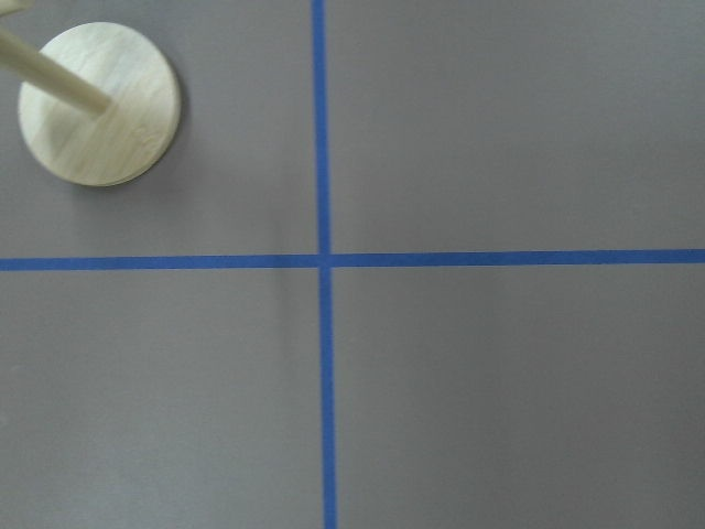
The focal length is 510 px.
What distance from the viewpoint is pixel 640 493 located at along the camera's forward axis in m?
0.36

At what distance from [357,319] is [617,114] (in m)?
0.24

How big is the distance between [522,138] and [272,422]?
28.2 centimetres

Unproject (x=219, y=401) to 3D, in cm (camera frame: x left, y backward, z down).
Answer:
(10.2, -39.3, 10.3)

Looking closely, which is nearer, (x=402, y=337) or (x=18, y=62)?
(x=18, y=62)

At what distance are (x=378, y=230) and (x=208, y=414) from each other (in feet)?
0.63

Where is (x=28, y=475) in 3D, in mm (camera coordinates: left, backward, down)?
(259, -406, 166)

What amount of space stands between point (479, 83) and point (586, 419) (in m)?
0.26

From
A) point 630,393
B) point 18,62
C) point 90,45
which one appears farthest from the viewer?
point 90,45

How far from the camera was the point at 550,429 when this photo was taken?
1.218 feet

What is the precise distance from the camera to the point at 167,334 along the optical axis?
39.7cm

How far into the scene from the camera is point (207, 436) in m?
0.39

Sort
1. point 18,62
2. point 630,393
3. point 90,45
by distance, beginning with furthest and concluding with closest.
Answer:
point 90,45
point 630,393
point 18,62

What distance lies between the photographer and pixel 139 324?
40.0 centimetres

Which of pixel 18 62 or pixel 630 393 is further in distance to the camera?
pixel 630 393

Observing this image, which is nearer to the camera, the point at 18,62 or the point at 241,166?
the point at 18,62

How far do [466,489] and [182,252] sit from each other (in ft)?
0.91

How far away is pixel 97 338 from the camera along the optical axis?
0.40 m

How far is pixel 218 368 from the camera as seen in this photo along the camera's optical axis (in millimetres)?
393

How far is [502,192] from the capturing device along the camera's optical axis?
376 mm

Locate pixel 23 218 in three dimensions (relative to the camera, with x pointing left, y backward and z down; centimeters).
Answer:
(26.4, -41.0, -3.9)

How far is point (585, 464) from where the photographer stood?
368 mm

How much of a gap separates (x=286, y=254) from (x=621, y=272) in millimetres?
245
